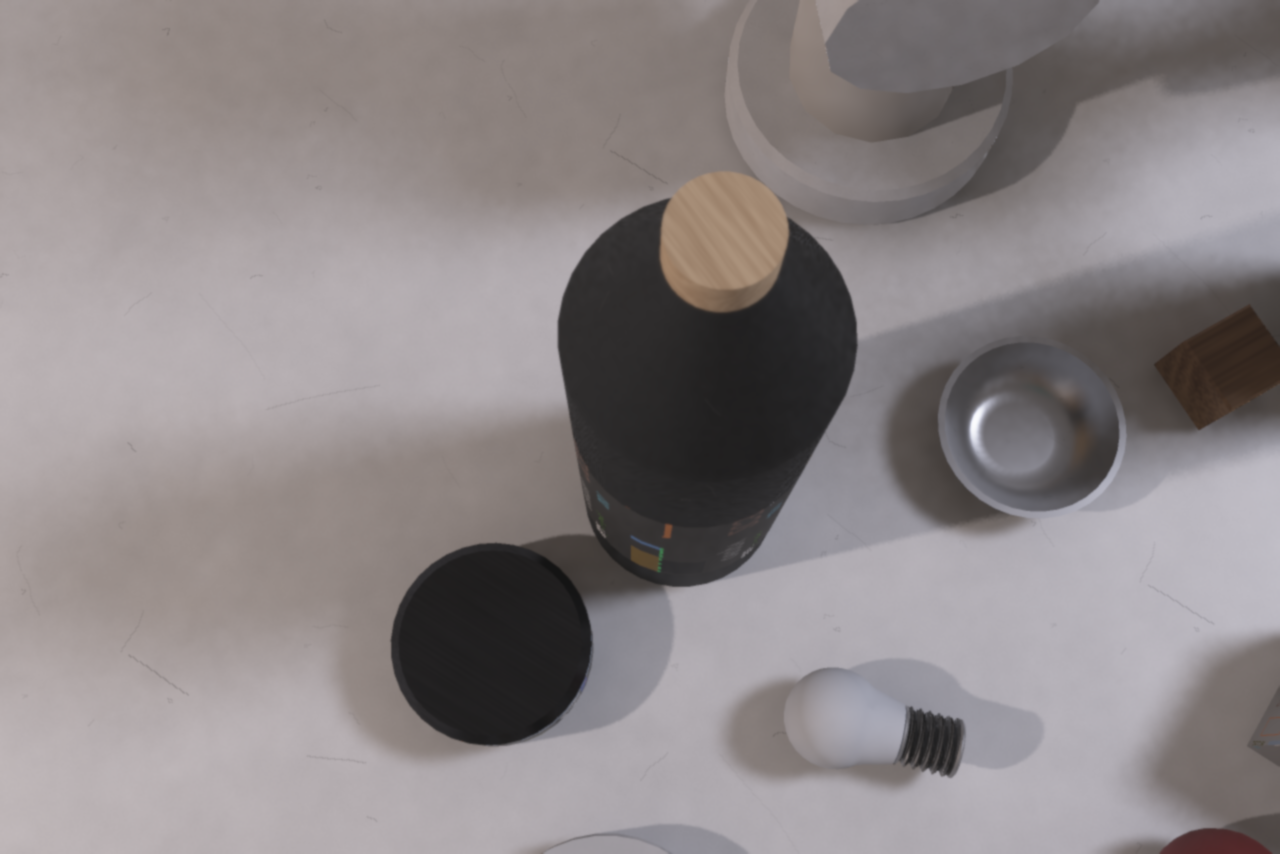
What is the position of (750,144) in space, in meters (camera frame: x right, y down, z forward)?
(0.052, -0.133, 0.639)

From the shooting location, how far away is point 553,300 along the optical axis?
0.646 metres

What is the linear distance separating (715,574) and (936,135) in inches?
8.97

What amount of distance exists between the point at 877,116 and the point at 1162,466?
20.8 cm

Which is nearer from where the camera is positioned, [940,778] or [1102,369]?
[940,778]

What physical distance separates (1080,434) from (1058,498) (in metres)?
0.035

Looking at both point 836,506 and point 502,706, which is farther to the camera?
point 836,506

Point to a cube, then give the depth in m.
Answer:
[1222,367], 0.601 m

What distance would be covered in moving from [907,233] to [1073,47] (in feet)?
0.435

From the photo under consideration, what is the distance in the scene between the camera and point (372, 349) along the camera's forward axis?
63.9cm

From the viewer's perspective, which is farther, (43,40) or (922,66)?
(43,40)

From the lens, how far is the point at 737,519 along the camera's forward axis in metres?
0.460

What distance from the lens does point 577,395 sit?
0.390 metres

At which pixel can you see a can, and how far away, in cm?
(492, 645), 57.1 cm

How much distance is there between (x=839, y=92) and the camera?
0.596 metres

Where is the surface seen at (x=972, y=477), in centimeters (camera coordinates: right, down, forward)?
(15.0, 2.3, 61.2)

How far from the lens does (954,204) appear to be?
2.161 feet

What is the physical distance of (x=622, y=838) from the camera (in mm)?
563

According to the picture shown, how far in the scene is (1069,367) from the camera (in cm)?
62.0
